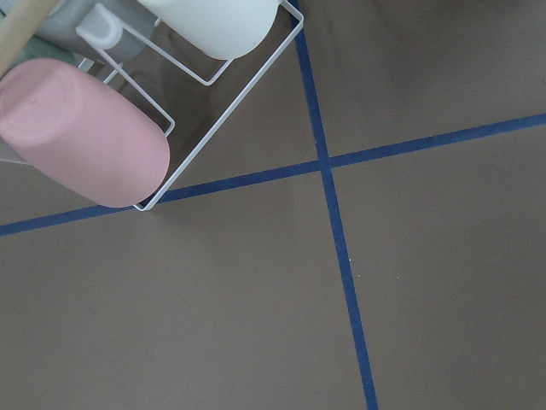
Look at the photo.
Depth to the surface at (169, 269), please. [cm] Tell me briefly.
The camera sees the surface at (169, 269) at a depth of 37.1 cm.
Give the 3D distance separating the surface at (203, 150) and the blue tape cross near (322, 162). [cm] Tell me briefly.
From the surface at (203, 150) to the blue tape cross near (322, 162) it is 11.1 cm.
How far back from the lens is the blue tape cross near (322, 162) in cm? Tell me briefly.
The range from the camera to the blue tape cross near (322, 162) is 36.2 cm.
